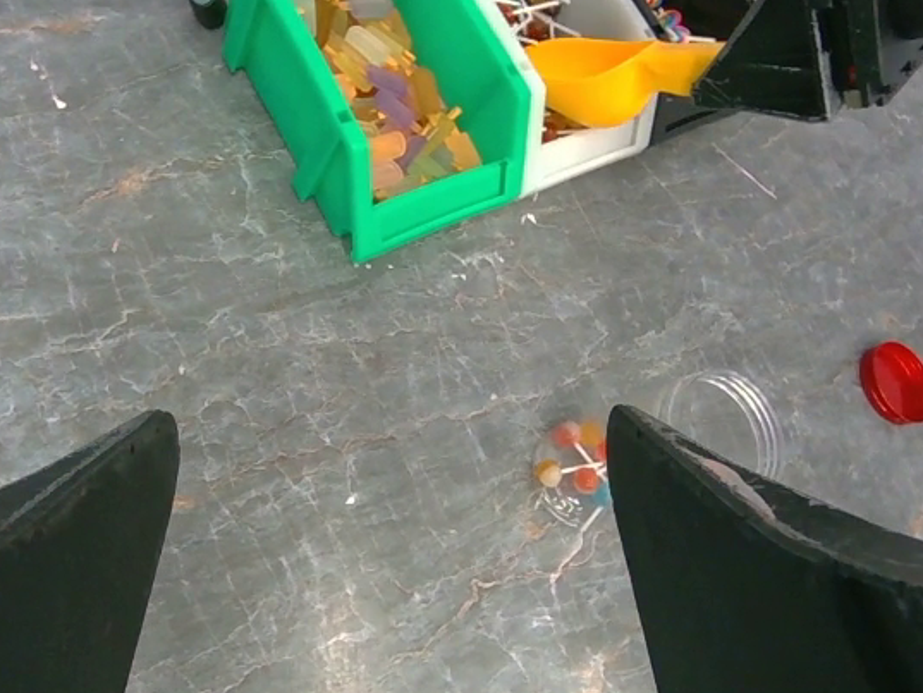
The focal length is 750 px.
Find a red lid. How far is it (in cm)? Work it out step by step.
Pixel: (894, 374)
Edge pixels: (878, 347), (916, 422)
Size in the image = sqrt((916 - 878)^2 + (422 - 347)^2) = 84 px
Physical size ≈ 6.2 cm
Depth = focal length * physical size / size in the image = 750 * 6.2 / 84 = 55.4 cm
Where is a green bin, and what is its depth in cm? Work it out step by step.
Pixel: (449, 202)
Edge pixels: (269, 114), (475, 2)
Size in the image = sqrt((475 - 269)^2 + (114 - 2)^2) = 234 px
Physical size ≈ 13.2 cm
Depth = focal length * physical size / size in the image = 750 * 13.2 / 234 = 42.3 cm
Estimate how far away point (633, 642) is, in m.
0.41
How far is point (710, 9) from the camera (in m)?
0.55
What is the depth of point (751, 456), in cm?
49.1
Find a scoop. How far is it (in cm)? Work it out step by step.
Pixel: (607, 76)
Edge pixels: (624, 42), (624, 122)
Size in the image = 122 - 42 = 80 px
Physical size ≈ 4.4 cm
Depth = focal length * physical size / size in the image = 750 * 4.4 / 80 = 41.3 cm
